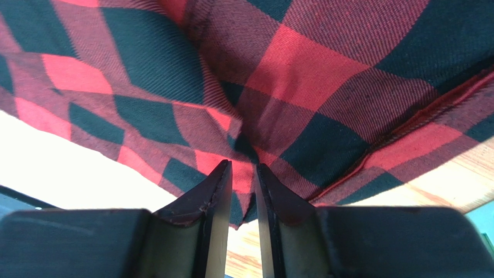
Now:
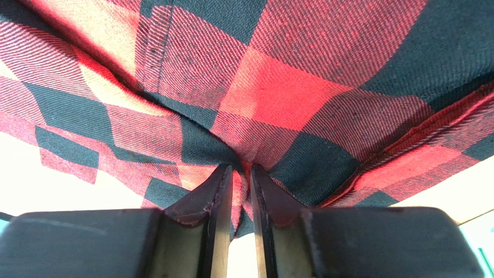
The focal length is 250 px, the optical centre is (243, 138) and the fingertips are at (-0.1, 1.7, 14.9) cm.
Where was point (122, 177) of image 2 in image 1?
[144, 154]
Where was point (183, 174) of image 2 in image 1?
[199, 157]
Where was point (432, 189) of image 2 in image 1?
[435, 171]
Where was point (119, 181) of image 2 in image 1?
[140, 158]
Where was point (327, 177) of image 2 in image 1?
[338, 160]
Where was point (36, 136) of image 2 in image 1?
[69, 112]
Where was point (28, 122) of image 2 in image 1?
[63, 98]
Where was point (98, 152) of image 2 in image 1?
[124, 129]
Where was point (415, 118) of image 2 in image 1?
[422, 101]
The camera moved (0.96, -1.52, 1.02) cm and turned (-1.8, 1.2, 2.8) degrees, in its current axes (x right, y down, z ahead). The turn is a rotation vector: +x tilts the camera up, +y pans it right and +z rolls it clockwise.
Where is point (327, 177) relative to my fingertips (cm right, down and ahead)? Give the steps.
Match in image 1: (338, 160)
Lens distortion: small
Without the rotation = (338, 160) rotated by (1.8, -1.2, -2.8) degrees = (333, 147)
Shift in y = 147 − 177 = -30 px
Pixels from centre = 147 − 138 = 9 px
Depth = (focal length × move down − pixels from centre × move ahead) / shift = (250 × (-1.52) − 9 × 1.02) / (-30) = (-380 − 9.18) / (-30) = -389.18 / (-30) = 13.0 cm
Right of the camera = (x − centre x) × depth / focal length = (327 − 243) × 13.0 / 250 = 4.4 cm
Down from the camera = (y − centre y) × depth / focal length = (177 − 138) × 13.0 / 250 = 2.0 cm
Offset = (right, down, depth) − fingertips = (4.4, 2.0, 13.0) − (-0.1, 1.7, 14.9) = (4.5, 0.3, -1.9) cm
Would closing now pinch that exact spot? maybe
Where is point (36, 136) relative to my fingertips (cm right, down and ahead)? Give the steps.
Match in image 1: (69, 112)
Lens distortion: small
Without the rotation = (69, 112) rotated by (1.8, -1.2, -2.8) degrees = (59, 112)
Shift in y = 112 − 136 = -24 px
Pixels from centre = 112 − 138 = -26 px
Depth = (focal length × move down − pixels from centre × move ahead) / shift = (250 × (-1.52) − (-26) × 1.02) / (-24) = (-380 − (-26.52)) / (-24) = -353.48 / (-24) = 14.7 cm
Right of the camera ≈ -12.4 cm
Down from the camera ≈ -0.1 cm
Offset = (right, down, depth) − fingertips = (-12.4, -0.1, 14.7) − (-0.1, 1.7, 14.9) = (-12.3, -1.8, -0.2) cm
Would closing now pinch that exact spot? no
